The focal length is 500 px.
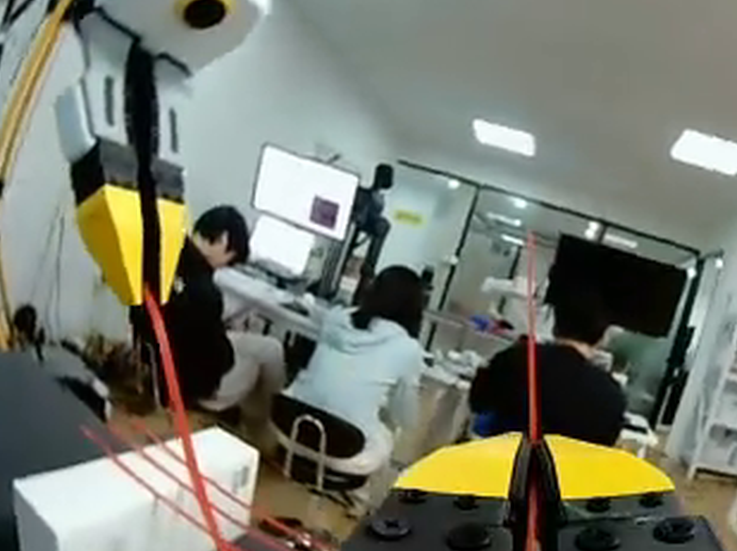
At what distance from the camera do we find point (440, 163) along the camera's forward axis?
5796 mm

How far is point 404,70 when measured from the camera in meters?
4.124

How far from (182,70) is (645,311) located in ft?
7.147

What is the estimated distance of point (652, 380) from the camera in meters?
5.163

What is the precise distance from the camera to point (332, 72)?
4353mm

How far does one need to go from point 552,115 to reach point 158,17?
4052 mm

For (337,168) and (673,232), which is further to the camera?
(673,232)

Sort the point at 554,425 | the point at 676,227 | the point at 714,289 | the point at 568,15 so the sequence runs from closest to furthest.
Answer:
the point at 554,425 → the point at 568,15 → the point at 714,289 → the point at 676,227

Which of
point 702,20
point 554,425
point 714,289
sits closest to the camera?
point 554,425

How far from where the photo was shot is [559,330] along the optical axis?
157.6 centimetres

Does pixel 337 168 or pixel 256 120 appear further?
pixel 256 120

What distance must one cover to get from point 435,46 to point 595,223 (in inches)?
113.08

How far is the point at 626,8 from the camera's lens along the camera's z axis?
198.1cm

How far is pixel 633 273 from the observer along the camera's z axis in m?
1.980

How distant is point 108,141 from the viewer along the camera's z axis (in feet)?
0.632

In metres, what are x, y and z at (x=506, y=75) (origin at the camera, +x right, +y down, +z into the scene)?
(0.965, -1.474, 3.386)

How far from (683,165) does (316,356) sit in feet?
11.468

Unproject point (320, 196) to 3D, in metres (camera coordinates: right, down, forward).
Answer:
(-0.258, -0.400, 2.619)

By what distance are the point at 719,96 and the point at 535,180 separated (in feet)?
10.674

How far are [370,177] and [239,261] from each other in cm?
402.8

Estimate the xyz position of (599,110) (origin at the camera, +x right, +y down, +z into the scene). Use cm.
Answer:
(165.8, -121.5, 326.0)

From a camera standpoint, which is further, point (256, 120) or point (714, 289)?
point (714, 289)

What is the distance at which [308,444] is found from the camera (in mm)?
1442
